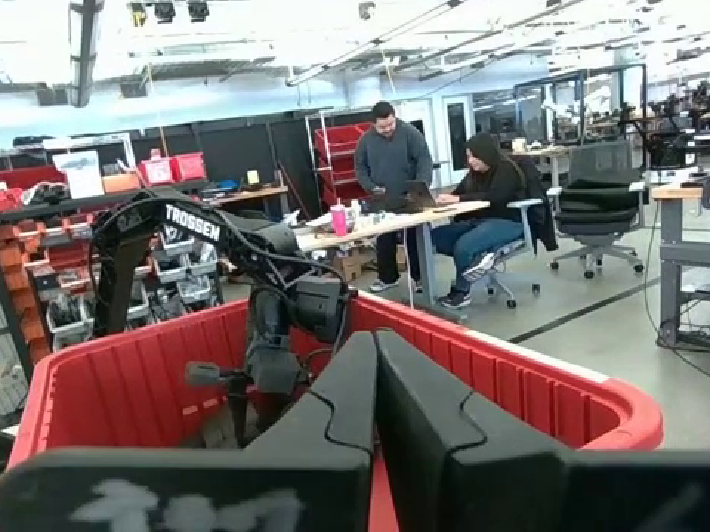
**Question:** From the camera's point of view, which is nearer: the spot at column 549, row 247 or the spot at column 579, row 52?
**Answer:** The spot at column 549, row 247

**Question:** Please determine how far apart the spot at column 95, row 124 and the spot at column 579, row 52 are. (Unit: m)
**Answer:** 5.66 meters

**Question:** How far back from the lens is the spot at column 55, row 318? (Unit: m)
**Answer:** 2.21 meters

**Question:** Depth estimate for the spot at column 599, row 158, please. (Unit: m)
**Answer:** 3.72 meters

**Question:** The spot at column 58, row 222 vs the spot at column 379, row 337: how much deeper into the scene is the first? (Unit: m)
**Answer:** 2.22 meters

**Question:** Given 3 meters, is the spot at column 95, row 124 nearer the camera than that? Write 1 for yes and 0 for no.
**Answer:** 0

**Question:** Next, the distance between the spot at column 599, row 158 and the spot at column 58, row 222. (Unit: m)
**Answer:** 3.66 meters

